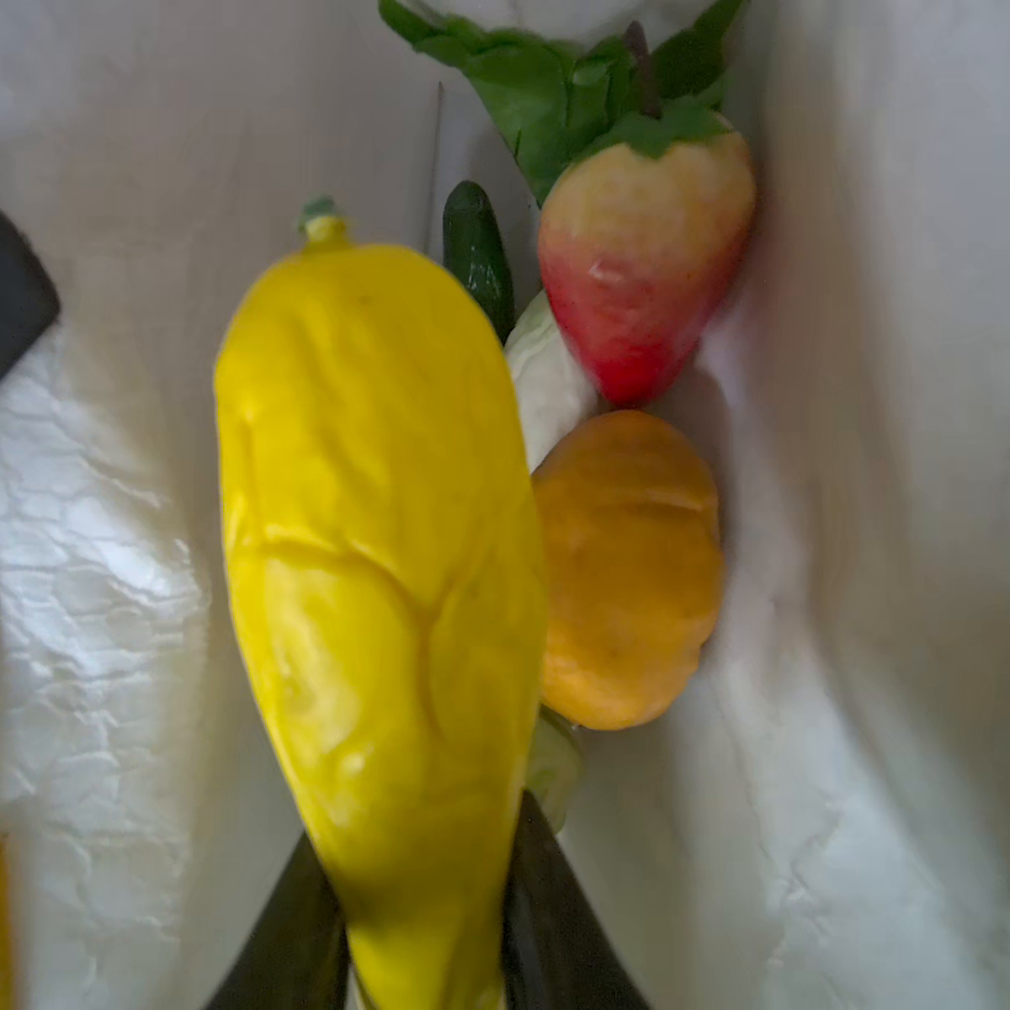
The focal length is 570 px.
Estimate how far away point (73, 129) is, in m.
0.087
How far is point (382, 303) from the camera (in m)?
0.062
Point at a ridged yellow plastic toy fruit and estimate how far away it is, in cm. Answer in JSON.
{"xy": [386, 583], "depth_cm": 5.9}
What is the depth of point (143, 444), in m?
0.106
